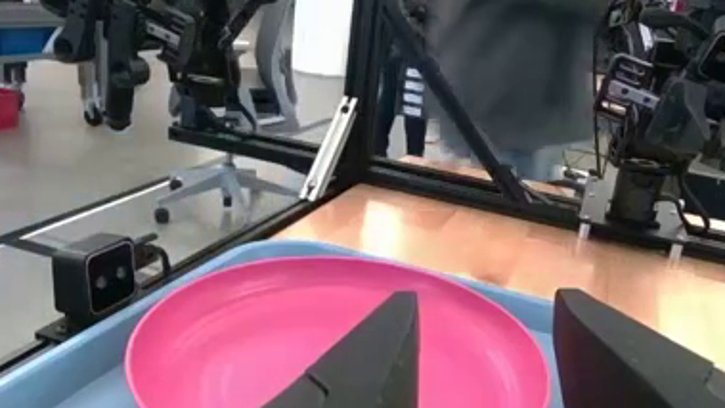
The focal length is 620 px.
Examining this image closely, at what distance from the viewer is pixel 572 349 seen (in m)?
0.097

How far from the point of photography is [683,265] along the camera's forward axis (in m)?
0.672

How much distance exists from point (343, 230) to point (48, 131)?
3.880 meters

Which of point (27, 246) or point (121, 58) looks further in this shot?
point (27, 246)

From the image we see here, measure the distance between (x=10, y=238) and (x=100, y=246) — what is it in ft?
8.137

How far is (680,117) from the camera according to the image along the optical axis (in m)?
0.534

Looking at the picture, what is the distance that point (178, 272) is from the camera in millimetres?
528

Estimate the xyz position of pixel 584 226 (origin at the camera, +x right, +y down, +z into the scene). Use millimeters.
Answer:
(274, 28, 734)

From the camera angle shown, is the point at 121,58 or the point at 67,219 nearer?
the point at 121,58

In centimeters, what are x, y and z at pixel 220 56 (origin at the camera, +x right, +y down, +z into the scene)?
(-22.5, -23.8, 104.5)

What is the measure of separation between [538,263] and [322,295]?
276 millimetres

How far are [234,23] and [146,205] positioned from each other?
228.2cm

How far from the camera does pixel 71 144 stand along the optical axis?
385.5cm

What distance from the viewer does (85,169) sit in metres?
3.486

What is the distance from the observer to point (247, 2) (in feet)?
3.674

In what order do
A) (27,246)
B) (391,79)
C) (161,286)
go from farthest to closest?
1. (27,246)
2. (391,79)
3. (161,286)

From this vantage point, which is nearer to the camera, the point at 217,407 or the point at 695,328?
the point at 217,407

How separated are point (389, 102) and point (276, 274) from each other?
0.450m

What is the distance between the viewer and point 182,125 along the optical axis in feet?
3.329

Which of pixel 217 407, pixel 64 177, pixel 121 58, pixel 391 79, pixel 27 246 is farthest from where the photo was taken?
pixel 64 177

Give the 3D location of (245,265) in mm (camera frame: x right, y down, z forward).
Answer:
(-82, 44, 457)

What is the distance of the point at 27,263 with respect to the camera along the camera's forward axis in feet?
7.844

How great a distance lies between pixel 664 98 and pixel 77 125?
4299mm
